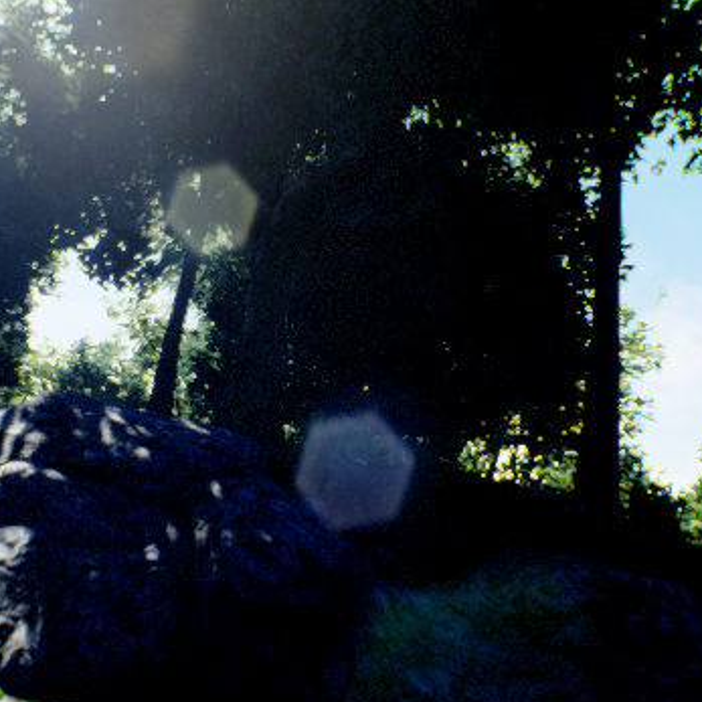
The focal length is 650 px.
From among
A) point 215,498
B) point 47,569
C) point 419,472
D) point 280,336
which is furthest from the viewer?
point 280,336

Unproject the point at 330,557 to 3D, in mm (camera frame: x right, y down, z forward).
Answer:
(-250, 2158, 6939)

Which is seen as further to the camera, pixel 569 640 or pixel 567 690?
pixel 569 640

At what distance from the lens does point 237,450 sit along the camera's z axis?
9.50 meters

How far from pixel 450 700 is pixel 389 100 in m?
21.3

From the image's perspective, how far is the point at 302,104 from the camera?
2444 centimetres

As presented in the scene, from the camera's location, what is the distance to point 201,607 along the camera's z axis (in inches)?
262

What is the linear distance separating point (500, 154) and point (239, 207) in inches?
509

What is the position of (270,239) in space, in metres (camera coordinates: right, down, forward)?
(-3.43, -4.62, 26.29)

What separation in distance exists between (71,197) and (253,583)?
23423 millimetres

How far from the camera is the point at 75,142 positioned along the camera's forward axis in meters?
24.2

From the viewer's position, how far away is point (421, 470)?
9.46 m

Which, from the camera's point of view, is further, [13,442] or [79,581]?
[13,442]

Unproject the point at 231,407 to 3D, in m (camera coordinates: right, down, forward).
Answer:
(-4.60, 2.11, 24.19)

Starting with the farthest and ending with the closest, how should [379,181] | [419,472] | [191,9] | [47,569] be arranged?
[379,181]
[191,9]
[419,472]
[47,569]

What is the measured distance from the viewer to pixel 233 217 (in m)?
27.5

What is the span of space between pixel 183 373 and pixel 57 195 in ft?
50.0

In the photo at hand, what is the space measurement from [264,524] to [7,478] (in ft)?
9.60

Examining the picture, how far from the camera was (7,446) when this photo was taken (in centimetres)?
833

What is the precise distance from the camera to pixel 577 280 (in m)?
34.4

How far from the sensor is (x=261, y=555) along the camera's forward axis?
690 centimetres

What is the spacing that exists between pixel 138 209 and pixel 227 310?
16.5 metres

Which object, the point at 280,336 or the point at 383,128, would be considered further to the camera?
the point at 280,336
